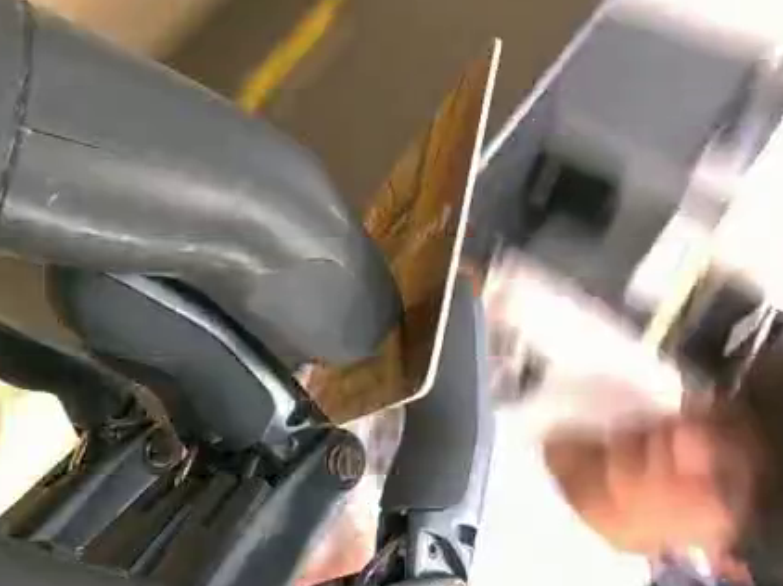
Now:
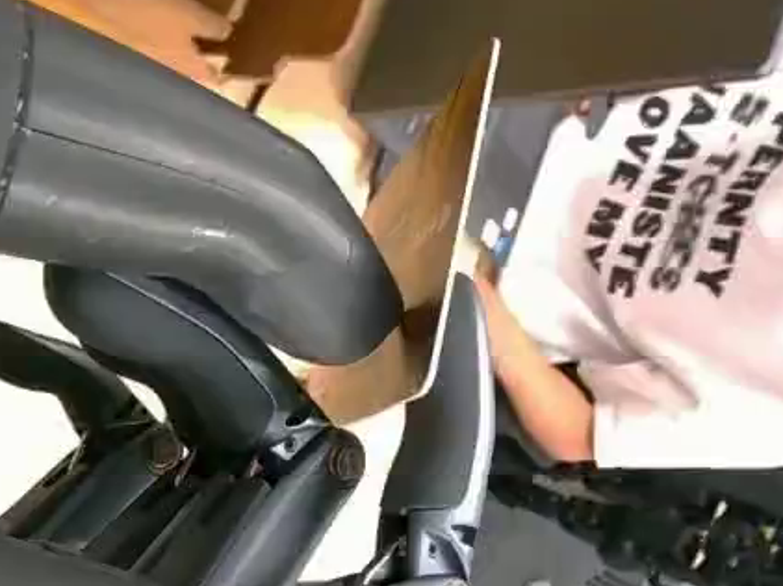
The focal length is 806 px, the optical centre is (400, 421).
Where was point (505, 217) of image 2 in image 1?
hidden
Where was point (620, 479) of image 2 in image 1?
out of view
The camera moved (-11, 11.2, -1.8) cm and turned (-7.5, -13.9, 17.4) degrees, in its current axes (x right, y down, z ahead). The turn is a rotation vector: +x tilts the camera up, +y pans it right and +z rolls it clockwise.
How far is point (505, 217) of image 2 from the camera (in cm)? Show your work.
In image 1: hidden, so can't triangulate
Depth by eye ≈ 67.1 cm
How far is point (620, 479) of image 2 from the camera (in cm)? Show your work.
In image 1: out of view, so can't triangulate
Depth by eye ≈ 209.5 cm
